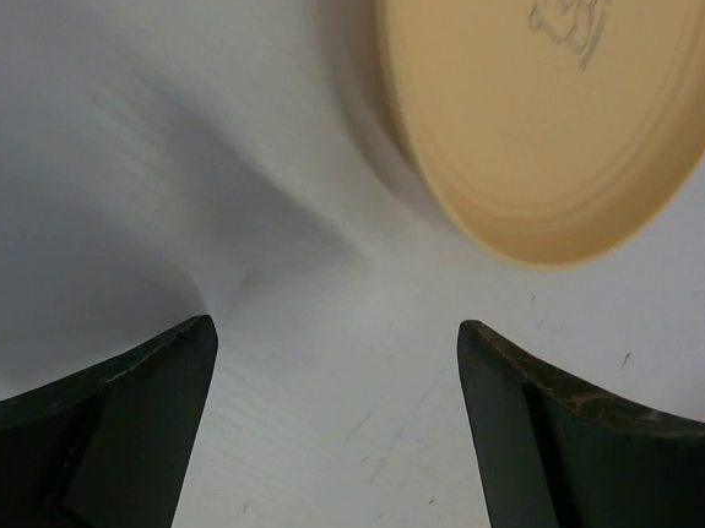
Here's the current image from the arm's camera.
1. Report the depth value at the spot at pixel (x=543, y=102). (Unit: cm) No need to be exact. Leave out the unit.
19
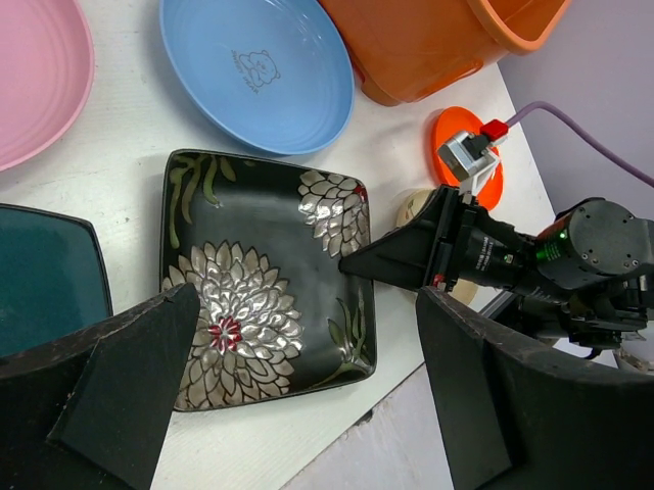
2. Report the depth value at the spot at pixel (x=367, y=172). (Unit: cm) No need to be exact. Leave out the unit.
45
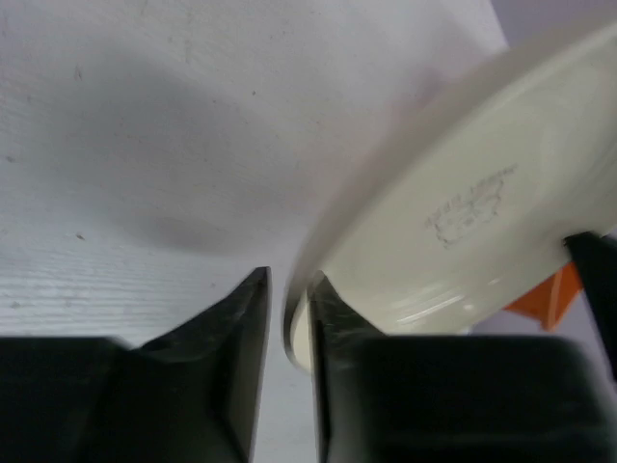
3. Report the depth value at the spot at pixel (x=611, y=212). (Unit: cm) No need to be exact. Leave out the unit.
20
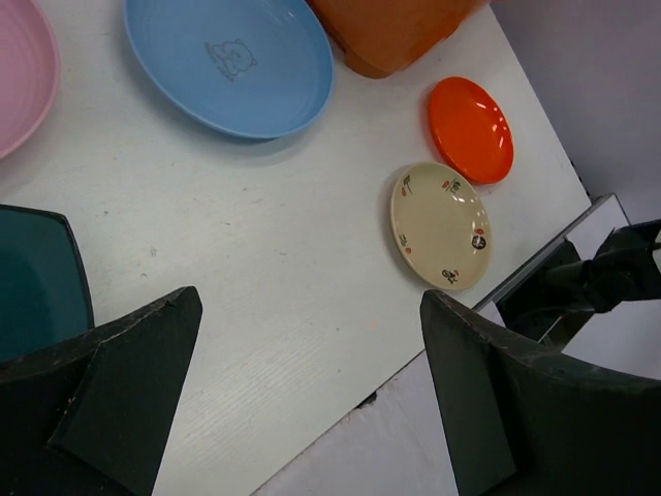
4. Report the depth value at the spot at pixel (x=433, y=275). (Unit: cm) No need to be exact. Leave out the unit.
45
